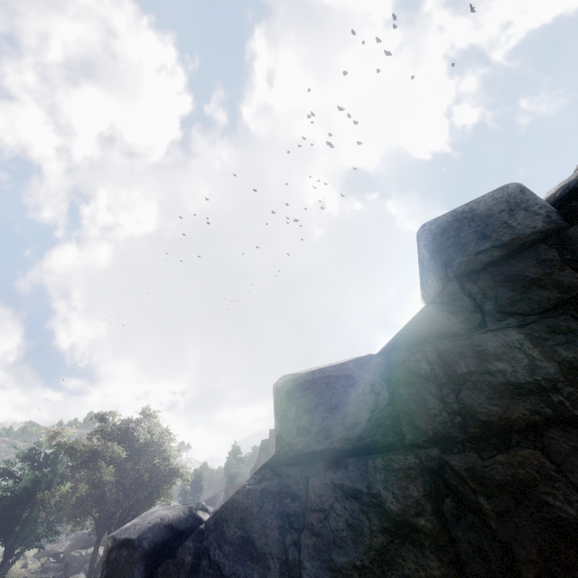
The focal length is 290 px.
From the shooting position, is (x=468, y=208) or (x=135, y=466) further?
(x=135, y=466)

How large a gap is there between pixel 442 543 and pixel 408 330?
894mm

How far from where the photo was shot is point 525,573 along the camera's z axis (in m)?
0.96

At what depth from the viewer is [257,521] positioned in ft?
4.46

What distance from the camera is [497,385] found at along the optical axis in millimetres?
1294

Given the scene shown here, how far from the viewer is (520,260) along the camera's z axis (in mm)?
1579

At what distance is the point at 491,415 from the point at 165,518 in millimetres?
1830

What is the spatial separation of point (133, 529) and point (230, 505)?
72cm

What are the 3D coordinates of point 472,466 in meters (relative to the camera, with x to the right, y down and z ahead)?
(0.74, 0.72, 1.17)

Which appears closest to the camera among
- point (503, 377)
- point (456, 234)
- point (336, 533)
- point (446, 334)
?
point (336, 533)

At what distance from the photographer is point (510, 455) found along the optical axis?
114 centimetres

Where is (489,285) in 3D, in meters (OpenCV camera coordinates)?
(1.09, -0.02, 1.57)

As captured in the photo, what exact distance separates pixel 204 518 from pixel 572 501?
1.80m

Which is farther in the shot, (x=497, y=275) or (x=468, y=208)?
(x=468, y=208)

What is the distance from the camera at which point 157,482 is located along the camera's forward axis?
25125 millimetres

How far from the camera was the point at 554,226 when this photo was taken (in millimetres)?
1589

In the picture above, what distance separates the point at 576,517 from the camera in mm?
984

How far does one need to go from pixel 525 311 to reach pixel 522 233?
496 millimetres

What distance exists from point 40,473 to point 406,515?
37002 mm

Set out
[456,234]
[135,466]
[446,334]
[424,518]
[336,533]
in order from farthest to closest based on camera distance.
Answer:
1. [135,466]
2. [456,234]
3. [446,334]
4. [336,533]
5. [424,518]

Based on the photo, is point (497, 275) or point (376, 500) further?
point (497, 275)

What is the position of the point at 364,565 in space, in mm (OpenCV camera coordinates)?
(294, 1078, 1125)

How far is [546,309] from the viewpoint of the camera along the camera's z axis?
4.56ft
